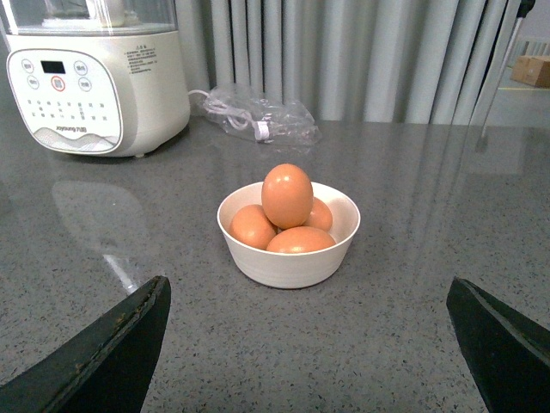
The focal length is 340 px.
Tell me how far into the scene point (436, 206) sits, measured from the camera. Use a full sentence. The distance from the camera to point (436, 206) is 15.3 inches.
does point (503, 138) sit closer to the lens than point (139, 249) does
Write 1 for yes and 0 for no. 0
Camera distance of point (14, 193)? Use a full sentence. From the viewpoint of this photo, point (14, 193) is 16.4 inches away.
